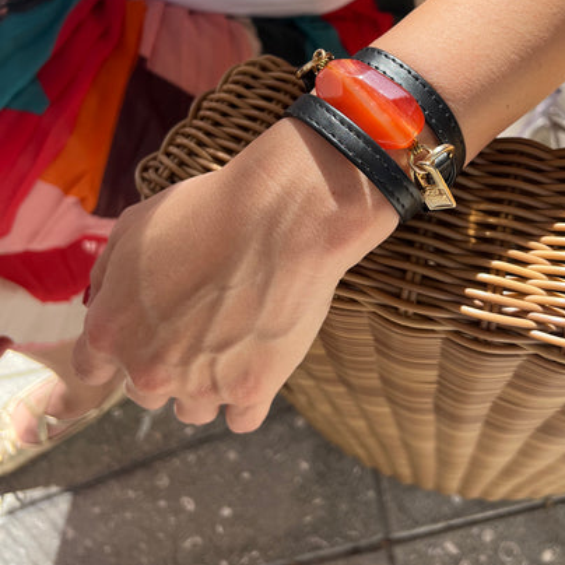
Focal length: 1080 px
Q: Find the distance between the gold padlock charm seen at (432, 176) and the black leather bracelet seen at (360, 153). [cm]
A: 2.7
Q: Can I get the width of the black leather bracelet seen at (360, 153) in cm?
A: 1.1
